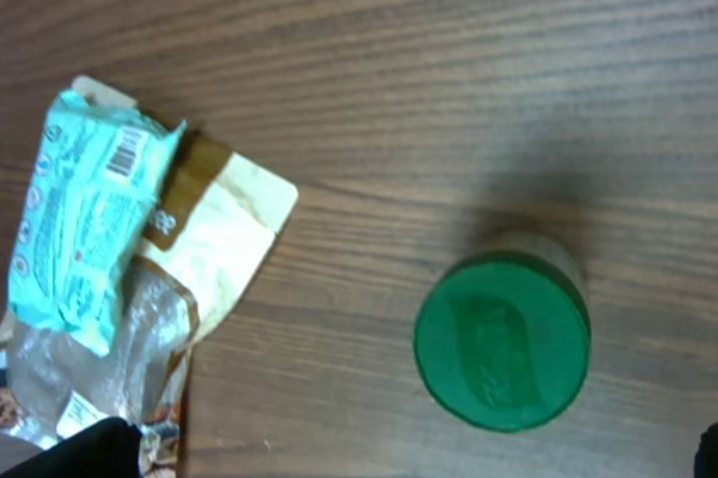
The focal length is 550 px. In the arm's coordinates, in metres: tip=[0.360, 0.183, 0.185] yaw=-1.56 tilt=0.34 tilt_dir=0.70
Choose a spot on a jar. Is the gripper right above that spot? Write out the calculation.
Jar: pixel (500, 343)
Going straight down, the gripper lands at: (498, 295)
Gap right in the image ~ 0.001 m
Gap up in the image ~ -0.018 m
Image right, in the arm's axes = (cos(yaw), sin(yaw)) = (cos(-1.56), sin(-1.56)) = (0.011, -1.000)
Image up, in the arm's axes = (-sin(yaw), cos(yaw)) = (1.000, 0.011)
Move = gap right * image right + gap up * image up = 0.001 * (0.011, -1.000) + (-0.018) * (1.000, 0.011) = (-0.018, -0.001) m
Goal = tip + move = (0.360, 0.183) + (-0.018, -0.001) = (0.342, 0.182) m
Length of the move = sqrt((-0.018)**2 + (-0.001)**2) = 0.018 m
Lined up (within 0.02 m)? 0.018 < 0.02, so yes
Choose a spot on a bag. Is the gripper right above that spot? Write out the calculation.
Bag: pixel (106, 299)
Going straight down, the gripper lands at: (498, 295)
Gap right in the image ~ -0.205 m
Gap up in the image ~ -0.024 m
Image right, in the arm's axes = (cos(yaw), sin(yaw)) = (cos(-1.56), sin(-1.56)) = (0.011, -1.000)
Image up, in the arm's axes = (-sin(yaw), cos(yaw)) = (1.000, 0.011)
Move = gap right * image right + gap up * image up = -0.205 * (0.011, -1.000) + (-0.024) * (1.000, 0.011) = (-0.026, 0.205) m
Goal = tip + move = (0.360, 0.183) + (-0.026, 0.205) = (0.334, 0.388) m
Length of the move = sqrt((-0.026)**2 + 0.205**2) = 0.207 m
Lined up (within 0.02 m)? 0.207 >= 0.02, so no
